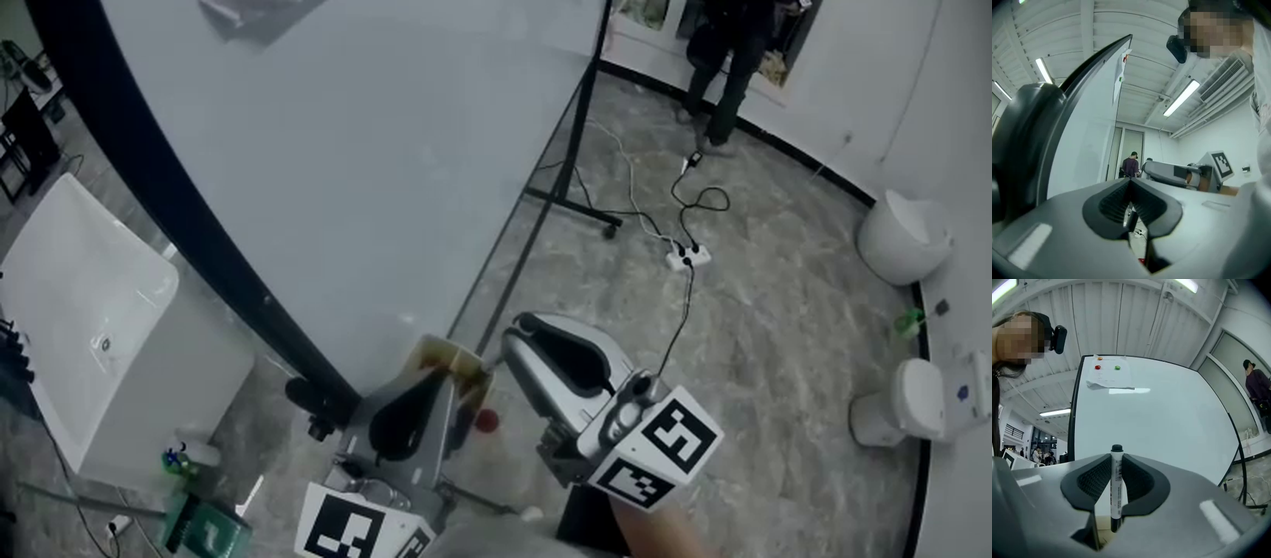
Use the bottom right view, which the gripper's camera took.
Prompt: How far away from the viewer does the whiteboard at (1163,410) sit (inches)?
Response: 12.4 inches from the camera.

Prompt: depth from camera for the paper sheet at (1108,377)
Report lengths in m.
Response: It's about 0.322 meters away.

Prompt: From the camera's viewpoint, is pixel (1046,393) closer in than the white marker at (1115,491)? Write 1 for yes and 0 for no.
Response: 0

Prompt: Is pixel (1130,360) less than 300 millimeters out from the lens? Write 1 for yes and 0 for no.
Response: 0

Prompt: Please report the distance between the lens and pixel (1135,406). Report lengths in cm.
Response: Looks like 28.7 centimeters.

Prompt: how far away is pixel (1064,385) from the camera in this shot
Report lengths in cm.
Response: Pixel (1064,385) sits about 148.1 centimeters away.

